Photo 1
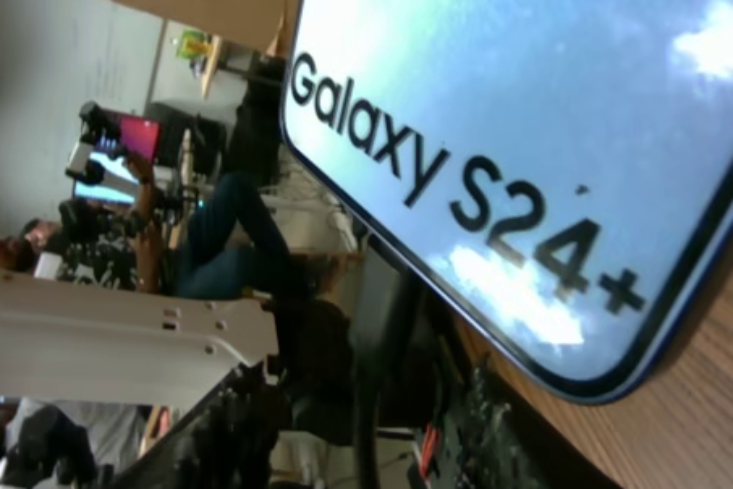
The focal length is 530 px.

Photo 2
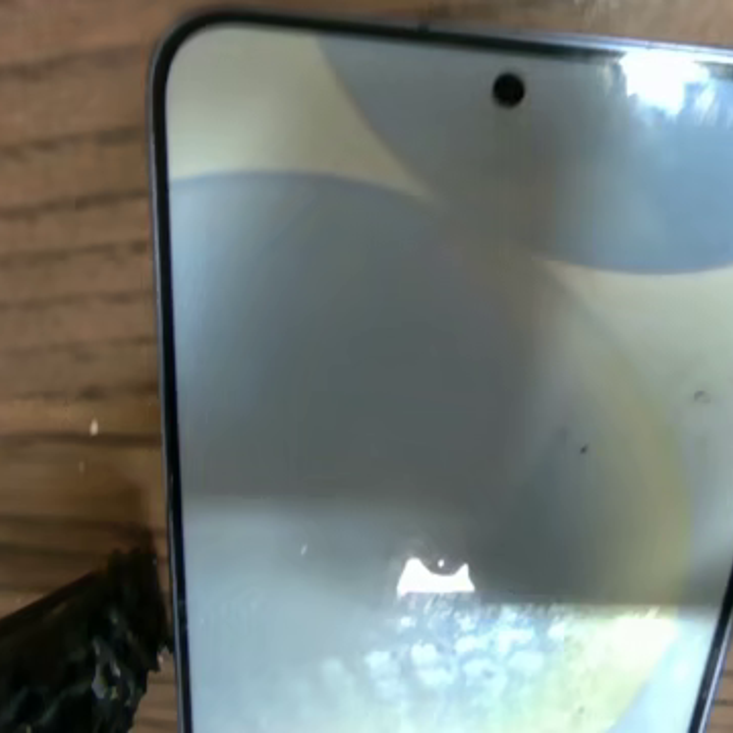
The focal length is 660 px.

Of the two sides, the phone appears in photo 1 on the right.
